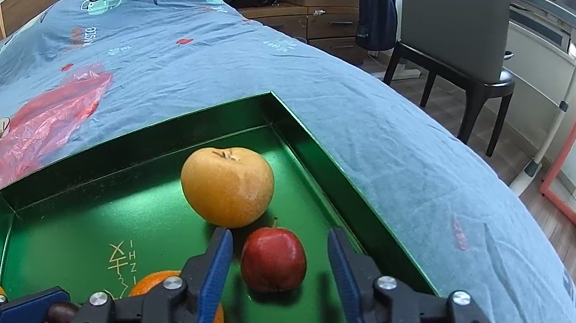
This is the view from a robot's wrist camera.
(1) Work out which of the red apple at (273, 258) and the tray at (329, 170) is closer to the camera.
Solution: the red apple
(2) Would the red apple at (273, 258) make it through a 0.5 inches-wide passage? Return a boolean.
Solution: false
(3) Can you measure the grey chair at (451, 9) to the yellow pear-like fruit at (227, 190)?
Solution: 34 inches
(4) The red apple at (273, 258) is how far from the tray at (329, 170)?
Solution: 3 inches
